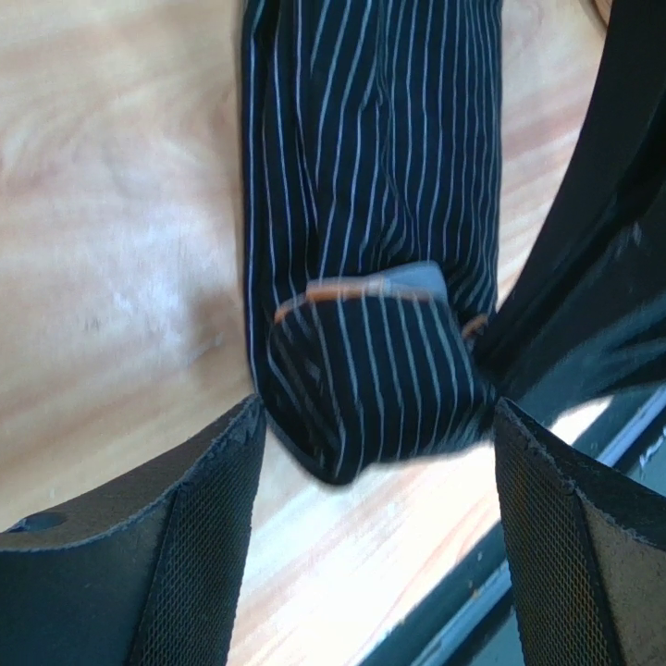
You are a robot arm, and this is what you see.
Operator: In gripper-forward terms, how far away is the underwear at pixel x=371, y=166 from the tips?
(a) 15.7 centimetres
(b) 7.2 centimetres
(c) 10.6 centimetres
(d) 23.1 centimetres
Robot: b
